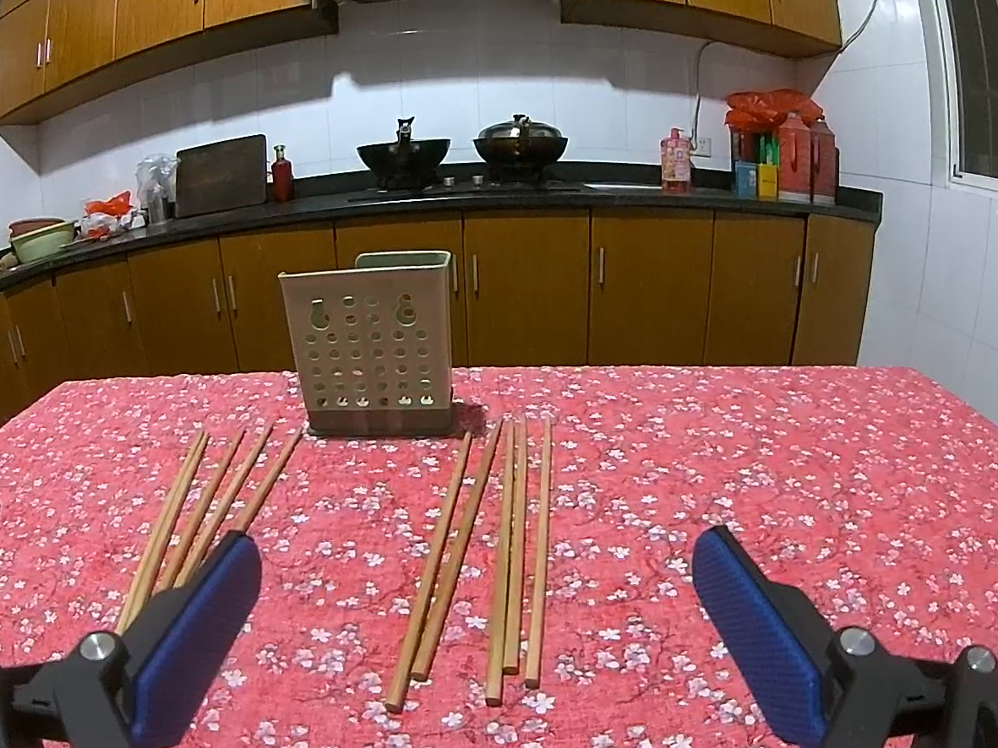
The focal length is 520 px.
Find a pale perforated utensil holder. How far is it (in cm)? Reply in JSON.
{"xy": [371, 338], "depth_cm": 39.8}
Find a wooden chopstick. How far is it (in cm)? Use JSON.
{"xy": [395, 699], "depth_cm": 20.0}
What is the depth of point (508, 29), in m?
1.671
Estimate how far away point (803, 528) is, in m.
0.290
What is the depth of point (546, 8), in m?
1.639
